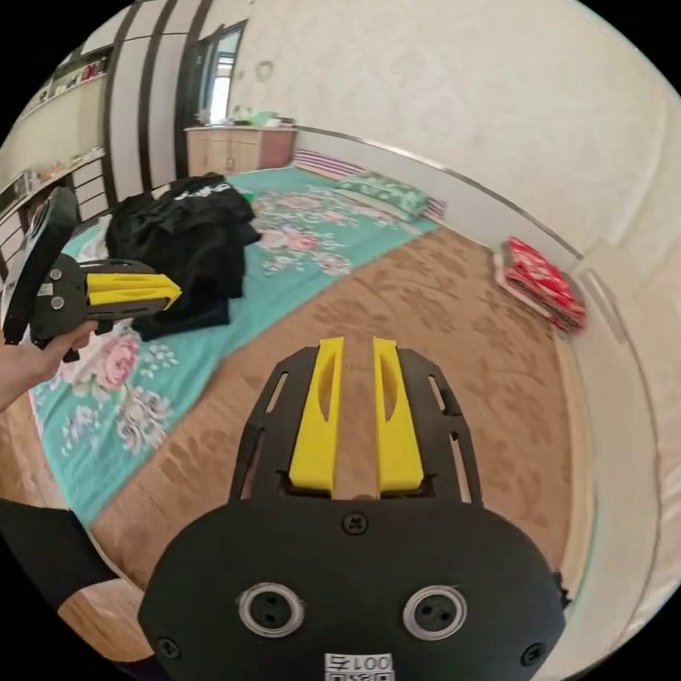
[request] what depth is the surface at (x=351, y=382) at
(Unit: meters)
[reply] I'd say 0.501 meters.
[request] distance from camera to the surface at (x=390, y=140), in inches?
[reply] It's 48.2 inches away.
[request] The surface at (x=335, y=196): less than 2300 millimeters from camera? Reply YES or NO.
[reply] YES
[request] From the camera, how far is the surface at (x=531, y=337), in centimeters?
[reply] Estimated at 77.1 centimeters.
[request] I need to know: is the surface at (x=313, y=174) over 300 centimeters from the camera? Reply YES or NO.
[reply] NO
